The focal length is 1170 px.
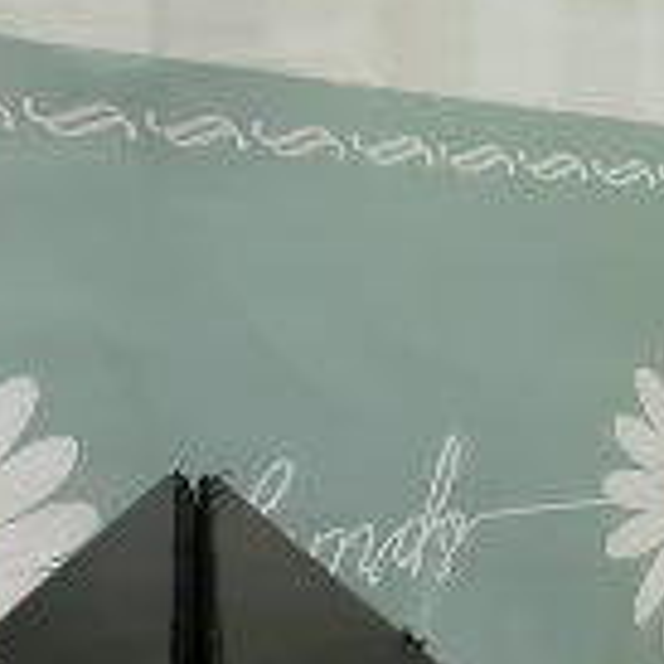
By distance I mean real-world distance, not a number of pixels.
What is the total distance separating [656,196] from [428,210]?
111 mm

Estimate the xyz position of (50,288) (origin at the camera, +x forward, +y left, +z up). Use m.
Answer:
(0.298, 0.073, 0.011)

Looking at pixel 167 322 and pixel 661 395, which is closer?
pixel 167 322

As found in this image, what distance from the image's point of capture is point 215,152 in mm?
328

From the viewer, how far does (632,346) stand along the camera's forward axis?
0.435 m

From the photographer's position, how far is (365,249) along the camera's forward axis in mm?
361

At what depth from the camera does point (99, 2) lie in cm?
30.6

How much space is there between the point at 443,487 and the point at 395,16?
15.0cm

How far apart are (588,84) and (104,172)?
7.61 inches

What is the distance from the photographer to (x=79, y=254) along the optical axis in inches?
11.92

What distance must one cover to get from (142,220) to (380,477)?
0.112m

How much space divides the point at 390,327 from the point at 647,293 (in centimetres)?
12.1

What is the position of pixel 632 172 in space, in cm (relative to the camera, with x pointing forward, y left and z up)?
(43.5, -10.8, 5.8)

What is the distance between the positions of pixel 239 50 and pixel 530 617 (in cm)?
21.3

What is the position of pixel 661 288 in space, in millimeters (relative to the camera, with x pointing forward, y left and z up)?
(445, -121, 16)

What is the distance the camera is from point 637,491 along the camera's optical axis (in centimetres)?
43.6

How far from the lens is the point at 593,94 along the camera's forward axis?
423 mm

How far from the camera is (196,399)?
1.064 feet

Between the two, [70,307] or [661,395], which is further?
[661,395]

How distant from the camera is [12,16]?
0.956ft
